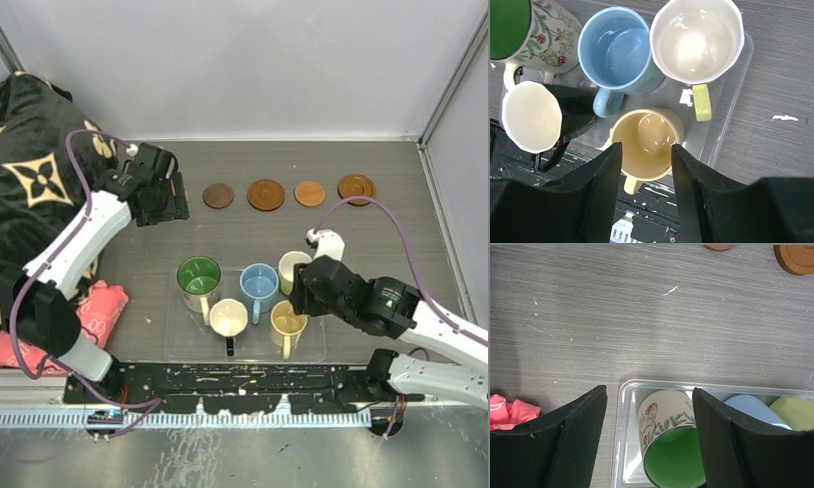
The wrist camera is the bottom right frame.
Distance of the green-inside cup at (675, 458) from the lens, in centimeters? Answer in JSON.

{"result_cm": 30.5}

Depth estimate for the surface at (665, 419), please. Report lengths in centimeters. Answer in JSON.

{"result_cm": 25.1}

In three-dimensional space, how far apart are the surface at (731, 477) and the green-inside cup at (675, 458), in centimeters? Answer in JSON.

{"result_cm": 24.5}

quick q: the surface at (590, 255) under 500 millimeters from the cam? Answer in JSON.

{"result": true}

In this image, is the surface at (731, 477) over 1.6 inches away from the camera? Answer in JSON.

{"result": true}

